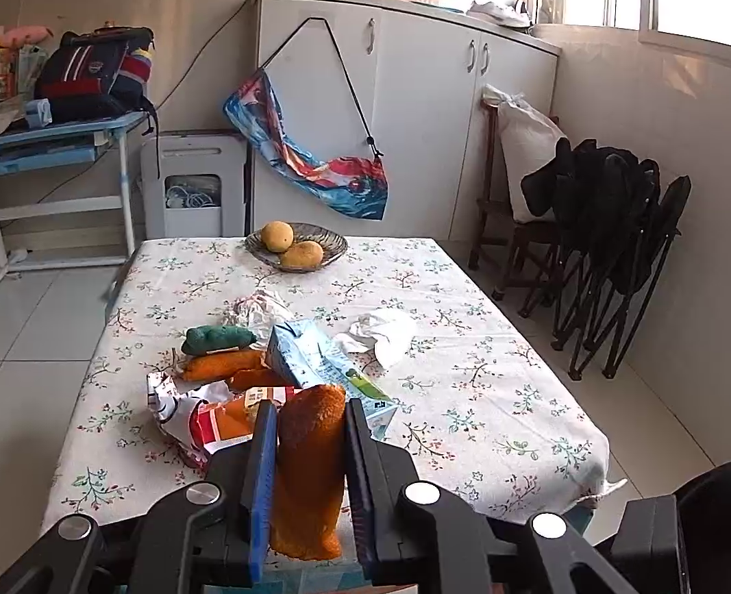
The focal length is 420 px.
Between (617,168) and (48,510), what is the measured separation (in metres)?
1.30

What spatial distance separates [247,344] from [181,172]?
43.86 inches

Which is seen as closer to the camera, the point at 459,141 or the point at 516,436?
the point at 516,436

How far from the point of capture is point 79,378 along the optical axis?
885mm

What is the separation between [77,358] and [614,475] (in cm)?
144.5

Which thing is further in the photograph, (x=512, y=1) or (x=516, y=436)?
(x=512, y=1)

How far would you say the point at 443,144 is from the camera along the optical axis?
4.971ft

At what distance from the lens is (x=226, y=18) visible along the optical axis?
48.78 inches

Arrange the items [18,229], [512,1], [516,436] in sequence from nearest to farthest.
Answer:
[516,436], [18,229], [512,1]

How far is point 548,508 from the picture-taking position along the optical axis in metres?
0.34

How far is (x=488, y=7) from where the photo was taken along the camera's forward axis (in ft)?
4.24

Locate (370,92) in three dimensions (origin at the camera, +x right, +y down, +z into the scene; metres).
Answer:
(0.037, -0.699, 1.337)

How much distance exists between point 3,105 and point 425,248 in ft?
4.66

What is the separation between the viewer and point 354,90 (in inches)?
51.80

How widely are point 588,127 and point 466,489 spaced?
1546 mm

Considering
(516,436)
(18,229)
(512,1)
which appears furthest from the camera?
(512,1)

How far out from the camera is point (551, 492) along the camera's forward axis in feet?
1.08

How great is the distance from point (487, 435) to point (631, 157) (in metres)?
1.17

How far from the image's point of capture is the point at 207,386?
1.136 ft

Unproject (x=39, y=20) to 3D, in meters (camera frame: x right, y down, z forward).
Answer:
(-1.165, -1.071, 0.966)

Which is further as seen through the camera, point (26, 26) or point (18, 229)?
point (18, 229)

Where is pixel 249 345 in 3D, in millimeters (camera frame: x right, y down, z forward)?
(-112, 47, 397)

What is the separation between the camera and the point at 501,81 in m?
1.44
